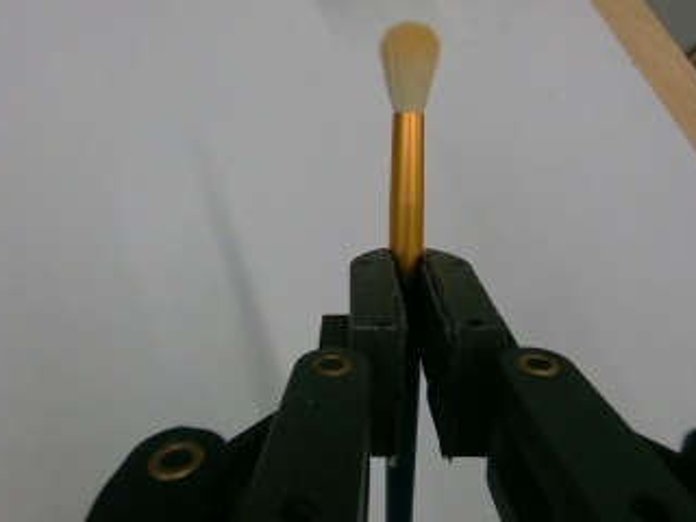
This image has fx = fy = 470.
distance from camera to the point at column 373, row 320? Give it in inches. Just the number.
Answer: 2.8
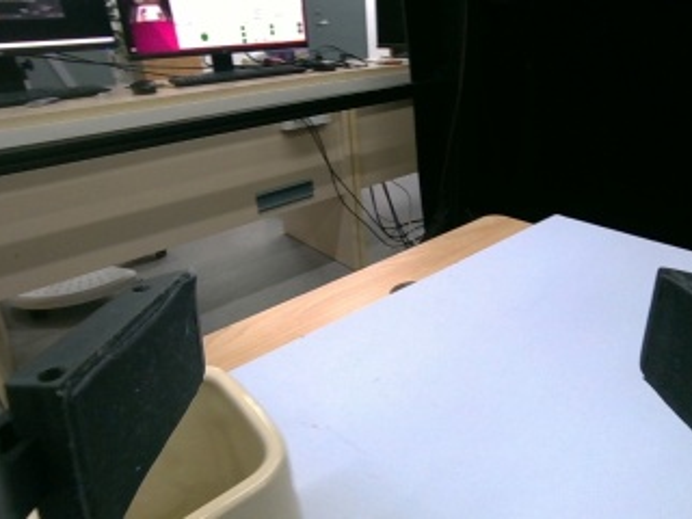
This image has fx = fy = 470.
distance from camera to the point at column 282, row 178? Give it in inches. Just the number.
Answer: 61.0
